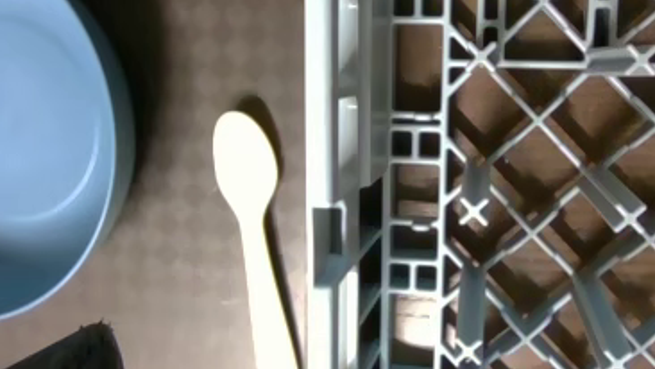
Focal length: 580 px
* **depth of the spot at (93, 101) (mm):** 335
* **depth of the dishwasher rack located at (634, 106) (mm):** 245
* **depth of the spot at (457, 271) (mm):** 292
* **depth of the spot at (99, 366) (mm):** 96
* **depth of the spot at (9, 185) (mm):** 361
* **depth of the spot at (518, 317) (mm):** 282
